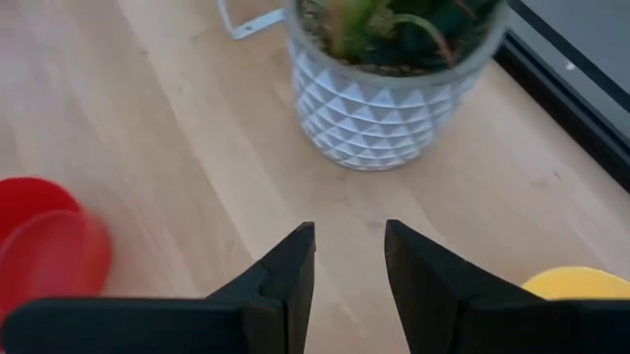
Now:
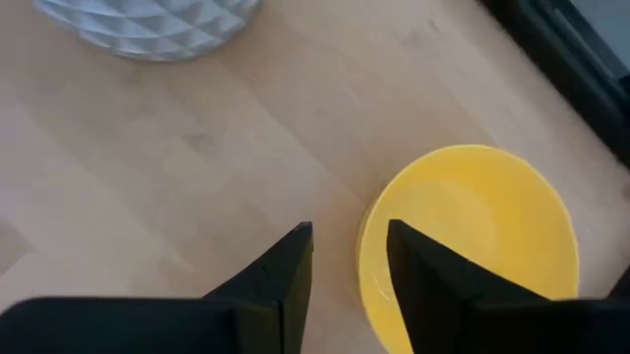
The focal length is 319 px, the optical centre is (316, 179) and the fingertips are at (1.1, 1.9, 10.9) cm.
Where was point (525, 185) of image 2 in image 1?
out of view
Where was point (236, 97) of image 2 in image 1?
[403, 199]
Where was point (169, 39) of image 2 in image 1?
[371, 151]
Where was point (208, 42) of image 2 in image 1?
[392, 158]
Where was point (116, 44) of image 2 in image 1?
[338, 145]
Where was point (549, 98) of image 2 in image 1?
out of view
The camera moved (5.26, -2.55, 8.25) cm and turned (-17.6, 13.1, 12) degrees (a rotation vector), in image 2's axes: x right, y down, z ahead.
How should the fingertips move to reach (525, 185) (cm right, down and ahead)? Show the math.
In image 1: out of view, so can't triangulate
Depth by eye: about 18.6 cm
Right of the camera = (x - centre x) * depth / focal length = (525 - 316) * 18.6 / 319 = 12.2 cm
Down from the camera = (y - centre y) * depth / focal length = (185 - 179) * 18.6 / 319 = 0.3 cm
From the fingertips = (right, down, depth) - fingertips = (12.2, 0.3, 18.6) - (1.1, 1.9, 10.9) = (11.1, -1.6, 7.7) cm
Would the fingertips close on that exact spot? no
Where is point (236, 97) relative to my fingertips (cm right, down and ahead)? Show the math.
In image 1: (403, 199)
Lens distortion: small
With the camera's turn undone = (403, 199) rotated by (17.6, -13.1, -12) degrees = (322, 90)
Shift in x = 322 - 236 = 86 px
Pixels from centre = 322 - 316 = 6 px
Depth = (focal length * move right - pixels from centre * move ahead) / shift = (319 * 5.26 - 6 * 8.25) / 86 = (1677.94 - 49.5) / 86 = 1628.44 / 86 = 18.9 cm
Right of the camera = (x - centre x) * depth / focal length = (236 - 316) * 18.9 / 319 = -4.7 cm
Down from the camera = (y - centre y) * depth / focal length = (97 - 179) * 18.9 / 319 = -4.9 cm
From the fingertips = (right, down, depth) - fingertips = (-4.7, -4.9, 18.9) - (1.1, 1.9, 10.9) = (-5.8, -6.8, 8.0) cm
Would the fingertips close on that exact spot? no
